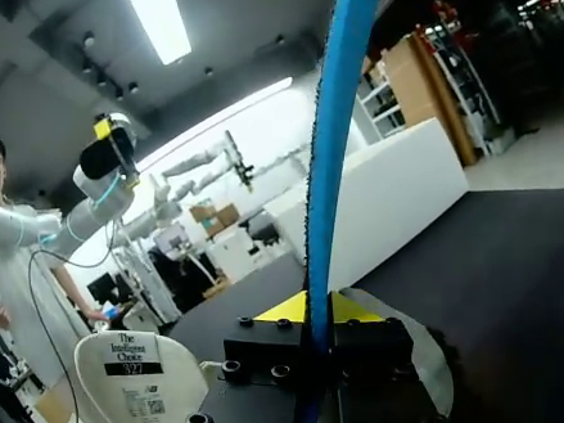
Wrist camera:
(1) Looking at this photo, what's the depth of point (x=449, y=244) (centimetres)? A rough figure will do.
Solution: 30 cm
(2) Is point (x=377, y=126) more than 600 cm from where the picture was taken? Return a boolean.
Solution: False
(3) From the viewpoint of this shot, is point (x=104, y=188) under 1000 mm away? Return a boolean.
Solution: True
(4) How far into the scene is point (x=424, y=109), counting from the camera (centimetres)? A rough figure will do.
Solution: 284 cm
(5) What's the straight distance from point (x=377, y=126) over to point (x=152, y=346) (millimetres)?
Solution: 5174 mm
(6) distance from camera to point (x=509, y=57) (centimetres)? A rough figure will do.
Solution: 254 cm
